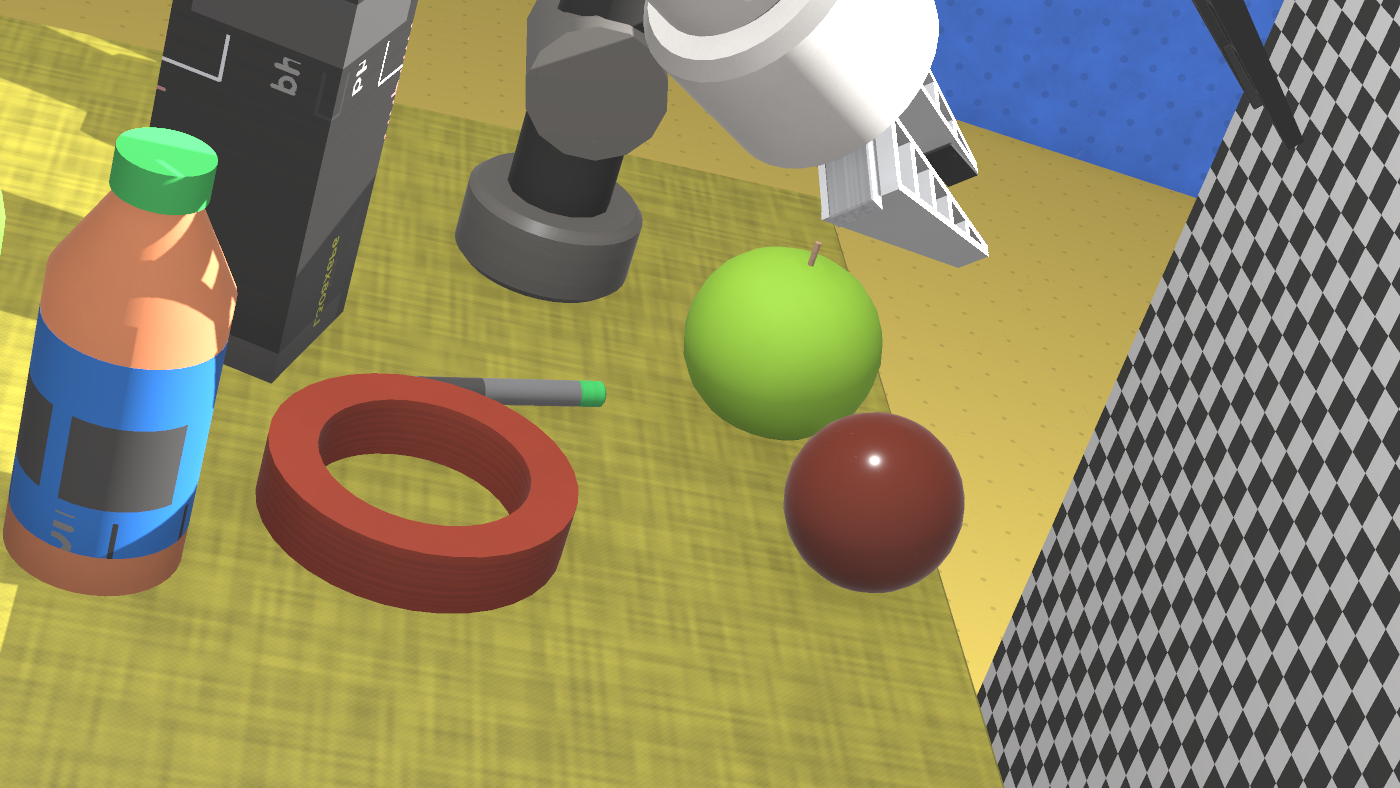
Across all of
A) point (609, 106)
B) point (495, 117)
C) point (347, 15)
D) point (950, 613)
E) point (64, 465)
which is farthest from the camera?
point (495, 117)

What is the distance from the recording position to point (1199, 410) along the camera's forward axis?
3.720 feet

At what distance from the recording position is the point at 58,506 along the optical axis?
2.345ft

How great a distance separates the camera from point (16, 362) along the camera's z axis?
2.718 feet

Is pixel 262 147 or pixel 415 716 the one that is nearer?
pixel 415 716

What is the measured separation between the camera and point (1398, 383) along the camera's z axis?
956 mm

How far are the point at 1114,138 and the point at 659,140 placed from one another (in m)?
0.713

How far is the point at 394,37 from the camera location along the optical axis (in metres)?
0.845

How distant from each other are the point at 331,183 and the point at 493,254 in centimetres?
14.2

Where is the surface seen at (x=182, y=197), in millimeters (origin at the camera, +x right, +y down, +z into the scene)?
(-152, -58, 677)

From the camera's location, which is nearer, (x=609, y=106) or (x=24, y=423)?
(x=24, y=423)

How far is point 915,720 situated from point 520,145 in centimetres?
31.7

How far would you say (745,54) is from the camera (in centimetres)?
59.3

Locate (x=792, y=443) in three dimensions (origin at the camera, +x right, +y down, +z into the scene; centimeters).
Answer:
(3.8, 2.0, 93.7)

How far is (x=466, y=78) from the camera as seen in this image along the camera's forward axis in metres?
2.876

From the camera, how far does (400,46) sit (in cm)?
85.7

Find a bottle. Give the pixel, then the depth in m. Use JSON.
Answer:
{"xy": [123, 376], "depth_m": 0.690}

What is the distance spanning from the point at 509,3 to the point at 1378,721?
236.3cm
